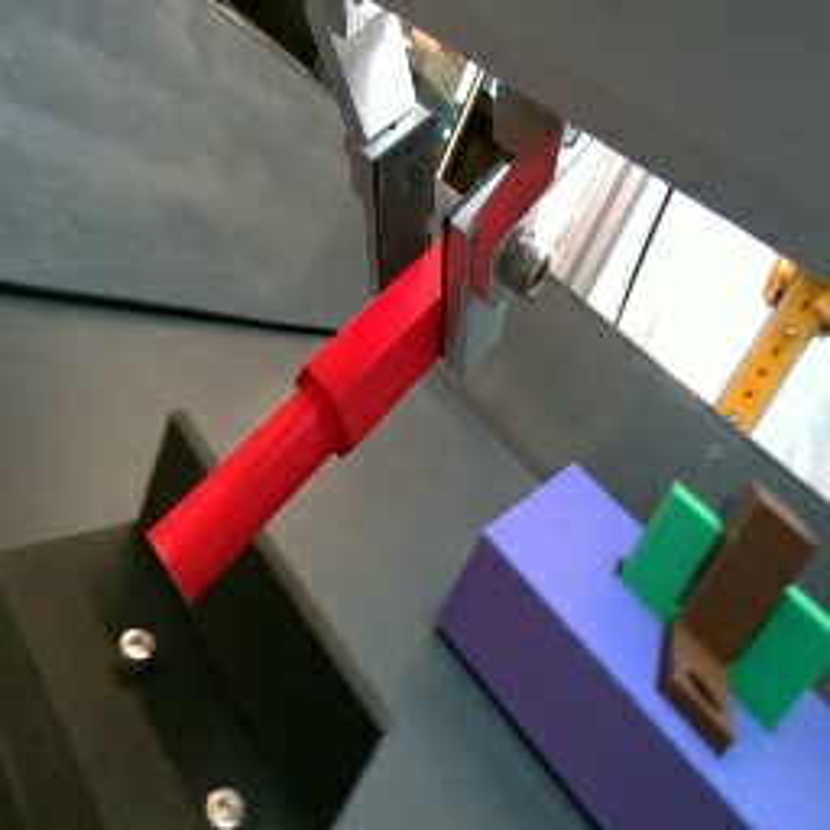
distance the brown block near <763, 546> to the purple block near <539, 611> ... 131 mm
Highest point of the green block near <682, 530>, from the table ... 107 mm
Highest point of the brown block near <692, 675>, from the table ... 64 mm
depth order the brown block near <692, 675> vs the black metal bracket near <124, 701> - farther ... the brown block
